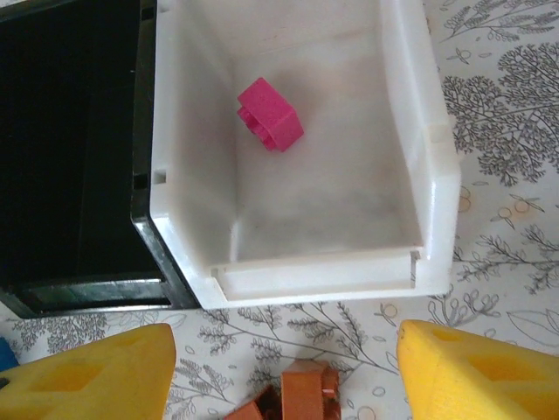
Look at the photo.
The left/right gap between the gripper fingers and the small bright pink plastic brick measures 0.009 meters left.
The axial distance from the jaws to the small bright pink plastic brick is 0.128 meters.
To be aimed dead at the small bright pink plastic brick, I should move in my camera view up.
